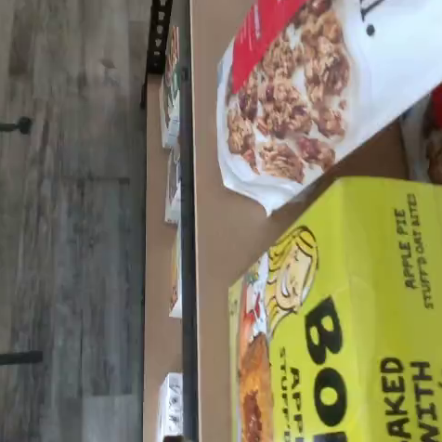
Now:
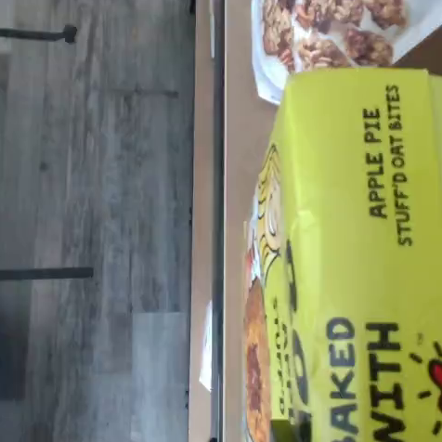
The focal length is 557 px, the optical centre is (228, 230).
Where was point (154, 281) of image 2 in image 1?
[106, 364]
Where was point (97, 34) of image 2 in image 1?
[52, 126]
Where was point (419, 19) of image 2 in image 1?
[355, 130]
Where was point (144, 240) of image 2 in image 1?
[96, 322]
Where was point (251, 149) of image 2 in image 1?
[219, 231]
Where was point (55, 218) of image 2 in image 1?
[4, 303]
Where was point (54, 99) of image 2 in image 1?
[7, 186]
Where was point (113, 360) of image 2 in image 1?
out of view
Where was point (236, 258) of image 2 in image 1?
[209, 325]
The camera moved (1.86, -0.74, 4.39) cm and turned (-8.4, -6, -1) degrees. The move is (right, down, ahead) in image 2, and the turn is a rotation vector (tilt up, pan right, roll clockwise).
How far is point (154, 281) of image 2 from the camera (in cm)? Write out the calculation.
In image 1: (106, 364)
Lens distortion: small
With the camera's turn undone = (106, 364) rotated by (8.4, 6, 1) degrees = (167, 277)
Shift in x = 167 - 154 = 13 px
Pixels from centre = 167 - 228 = -61 px
Depth = (focal length * move right - pixels from centre * move ahead) / shift = (557 * 1.86 - (-61) * 4.39) / 13 = (1036.02 - (-267.79)) / 13 = 1303.81 / 13 = 100.3 cm
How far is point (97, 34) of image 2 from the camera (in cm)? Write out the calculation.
In image 1: (52, 126)
Lens distortion: small
With the camera's turn undone = (52, 126) rotated by (8.4, 6, 1) degrees = (111, 40)
Shift in x = 111 - 97 = 14 px
Pixels from centre = 111 - 228 = -117 px
Depth = (focal length * move right - pixels from centre * move ahead) / shift = (557 * 1.86 - (-117) * 4.39) / 14 = (1036.02 - (-513.63)) / 14 = 1549.65 / 14 = 110.7 cm
